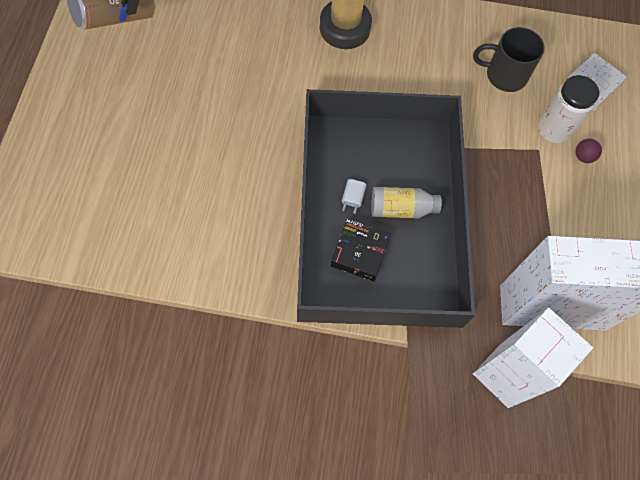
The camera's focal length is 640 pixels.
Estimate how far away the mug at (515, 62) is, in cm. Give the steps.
Physical size ≈ 9.4 cm
Edge pixels: (501, 37), (526, 83)
Apparent size = √((526 − 501)² + (83 − 37)²) = 52 px
Distance = focal length × physical size ÷ apparent size = 640 × 9.4 ÷ 52 = 115.7 cm
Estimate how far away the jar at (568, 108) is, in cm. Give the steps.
Physical size ≈ 12.4 cm
Edge pixels: (548, 139), (589, 78)
Apparent size = √((589 − 548)² + (139 − 78)²) = 73 px
Distance = focal length × physical size ÷ apparent size = 640 × 12.4 ÷ 73 = 108.7 cm
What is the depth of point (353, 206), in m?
1.07
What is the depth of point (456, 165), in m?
1.07
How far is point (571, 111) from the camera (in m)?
1.04
